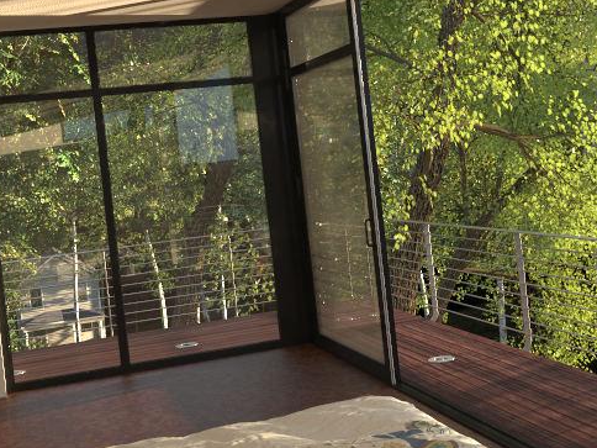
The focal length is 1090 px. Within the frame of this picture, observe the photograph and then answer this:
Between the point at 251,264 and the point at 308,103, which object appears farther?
the point at 251,264

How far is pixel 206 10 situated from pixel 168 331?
2.45 metres

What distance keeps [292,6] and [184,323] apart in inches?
95.3

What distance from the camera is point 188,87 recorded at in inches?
316

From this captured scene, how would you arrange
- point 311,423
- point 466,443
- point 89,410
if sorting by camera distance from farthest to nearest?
1. point 89,410
2. point 311,423
3. point 466,443

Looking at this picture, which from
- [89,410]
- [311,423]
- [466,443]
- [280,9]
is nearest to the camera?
[466,443]

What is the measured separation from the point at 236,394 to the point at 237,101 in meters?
2.33

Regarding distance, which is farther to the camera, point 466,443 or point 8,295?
point 8,295

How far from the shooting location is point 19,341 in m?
7.82

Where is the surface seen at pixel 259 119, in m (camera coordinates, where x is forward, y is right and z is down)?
(8.17, -0.29, -0.78)

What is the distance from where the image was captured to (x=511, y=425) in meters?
5.30

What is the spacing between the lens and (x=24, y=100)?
7.75m

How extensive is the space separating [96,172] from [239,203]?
41.4 inches

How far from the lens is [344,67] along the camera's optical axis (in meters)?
6.64

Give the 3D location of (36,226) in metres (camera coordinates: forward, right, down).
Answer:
(7.81, -1.81, 0.01)

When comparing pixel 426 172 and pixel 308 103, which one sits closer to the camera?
pixel 308 103

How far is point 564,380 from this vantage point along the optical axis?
606 centimetres

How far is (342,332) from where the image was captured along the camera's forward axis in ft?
24.4

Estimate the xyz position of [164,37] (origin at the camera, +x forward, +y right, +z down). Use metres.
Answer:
(7.98, -0.97, -1.36)

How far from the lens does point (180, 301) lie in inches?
318

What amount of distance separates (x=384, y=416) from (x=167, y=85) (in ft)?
16.4

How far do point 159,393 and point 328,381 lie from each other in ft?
3.67

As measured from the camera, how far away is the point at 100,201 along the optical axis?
7915mm
